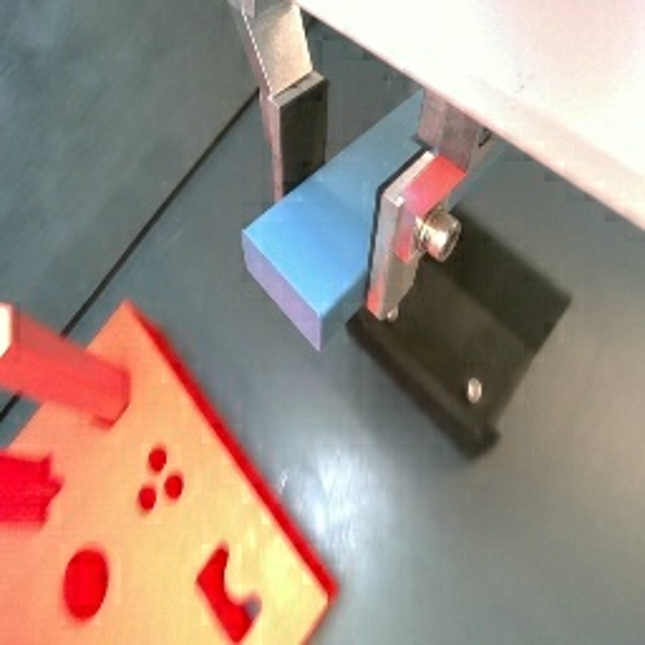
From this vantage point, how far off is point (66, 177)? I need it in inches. 13.9 inches
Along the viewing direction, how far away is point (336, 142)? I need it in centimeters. 38.1 centimeters
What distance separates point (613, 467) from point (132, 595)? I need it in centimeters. 32.9 centimeters
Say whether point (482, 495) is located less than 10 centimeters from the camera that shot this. no
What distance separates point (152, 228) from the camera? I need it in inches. 15.5 inches
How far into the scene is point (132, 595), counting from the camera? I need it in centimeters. 25.5 centimeters
